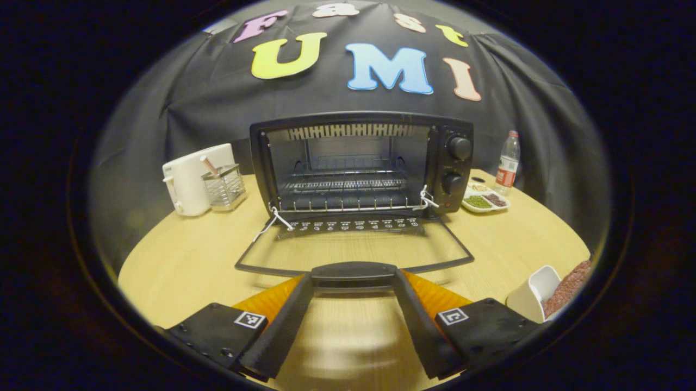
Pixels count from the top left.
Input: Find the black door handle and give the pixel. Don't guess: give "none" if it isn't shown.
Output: (352, 270)
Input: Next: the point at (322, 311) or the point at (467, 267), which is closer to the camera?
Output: The point at (322, 311).
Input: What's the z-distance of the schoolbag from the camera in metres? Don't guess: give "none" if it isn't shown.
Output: none
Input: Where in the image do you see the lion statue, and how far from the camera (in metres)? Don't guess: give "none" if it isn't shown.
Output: none
